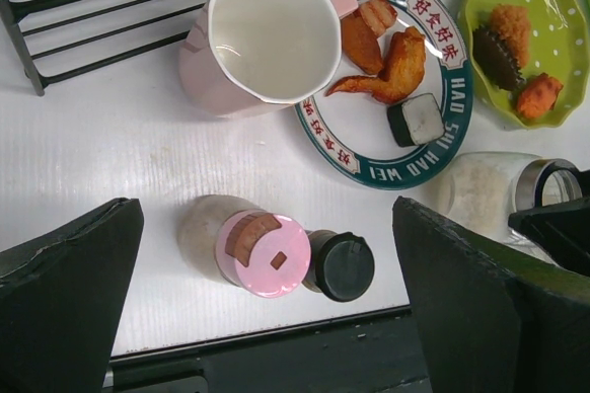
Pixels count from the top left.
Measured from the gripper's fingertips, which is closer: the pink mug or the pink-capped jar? the pink-capped jar
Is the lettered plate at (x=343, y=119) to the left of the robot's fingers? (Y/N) N
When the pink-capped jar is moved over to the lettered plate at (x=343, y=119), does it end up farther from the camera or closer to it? farther
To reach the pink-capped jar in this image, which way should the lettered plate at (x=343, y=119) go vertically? down
